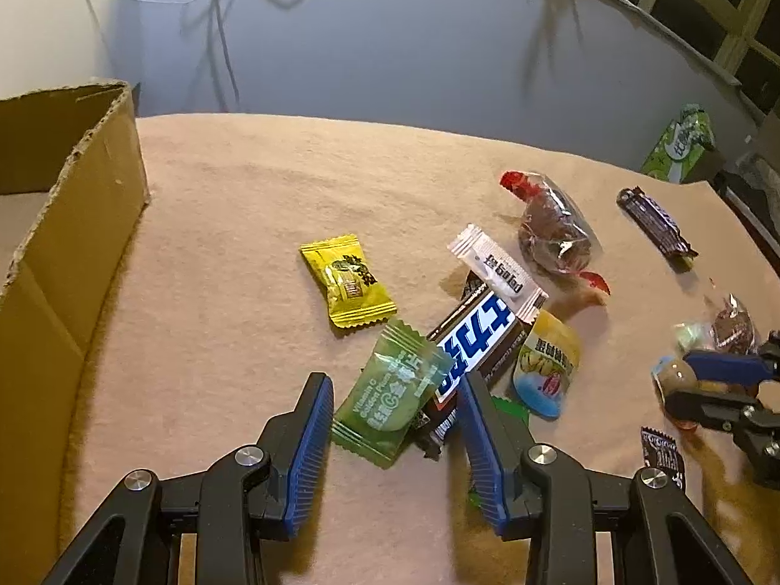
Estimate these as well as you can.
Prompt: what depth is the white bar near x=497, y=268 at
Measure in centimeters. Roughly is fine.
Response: Roughly 16 centimeters.

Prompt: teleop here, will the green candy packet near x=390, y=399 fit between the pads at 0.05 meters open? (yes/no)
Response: yes

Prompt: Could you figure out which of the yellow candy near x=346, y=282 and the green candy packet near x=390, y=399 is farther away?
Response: The yellow candy is farther.

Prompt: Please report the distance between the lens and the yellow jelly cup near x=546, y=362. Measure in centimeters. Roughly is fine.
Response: Roughly 14 centimeters from the viewpoint.

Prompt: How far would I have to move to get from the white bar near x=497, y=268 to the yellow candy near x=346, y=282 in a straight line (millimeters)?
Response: That's roughly 64 millimeters.

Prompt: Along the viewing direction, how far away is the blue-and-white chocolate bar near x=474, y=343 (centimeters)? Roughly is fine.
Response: 13 centimeters.

